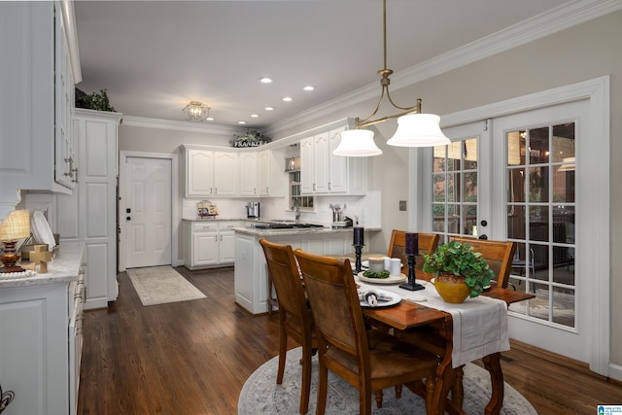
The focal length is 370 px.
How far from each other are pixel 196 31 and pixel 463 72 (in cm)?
247

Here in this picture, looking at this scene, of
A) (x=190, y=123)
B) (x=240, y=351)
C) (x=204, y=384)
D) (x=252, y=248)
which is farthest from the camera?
(x=190, y=123)

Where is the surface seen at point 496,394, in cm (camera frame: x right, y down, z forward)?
(101, 102, 204)

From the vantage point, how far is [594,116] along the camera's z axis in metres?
2.67

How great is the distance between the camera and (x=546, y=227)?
304cm

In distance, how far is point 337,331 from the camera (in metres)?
1.80

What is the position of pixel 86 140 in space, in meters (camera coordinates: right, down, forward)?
(-2.46, -0.73, 4.08)

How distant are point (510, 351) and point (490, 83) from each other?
2.31 metres

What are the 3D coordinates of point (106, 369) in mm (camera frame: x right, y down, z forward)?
(-1493, 1185, 2719)

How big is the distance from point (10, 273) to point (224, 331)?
201 cm

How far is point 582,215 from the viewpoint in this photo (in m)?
2.76

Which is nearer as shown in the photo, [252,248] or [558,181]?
[558,181]

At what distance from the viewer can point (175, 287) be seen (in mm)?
5223

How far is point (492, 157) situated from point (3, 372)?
3.72 m

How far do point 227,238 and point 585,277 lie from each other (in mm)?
5217

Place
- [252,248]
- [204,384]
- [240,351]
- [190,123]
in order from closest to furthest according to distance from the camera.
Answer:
1. [204,384]
2. [240,351]
3. [252,248]
4. [190,123]

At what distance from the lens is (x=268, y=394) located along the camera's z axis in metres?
2.39

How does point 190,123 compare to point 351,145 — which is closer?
point 351,145

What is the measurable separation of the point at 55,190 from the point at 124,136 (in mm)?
4814

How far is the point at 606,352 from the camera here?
2.59 metres

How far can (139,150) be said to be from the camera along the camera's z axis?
6480 millimetres

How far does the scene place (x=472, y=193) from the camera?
3.59 m

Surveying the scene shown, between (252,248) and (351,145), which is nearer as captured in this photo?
(351,145)
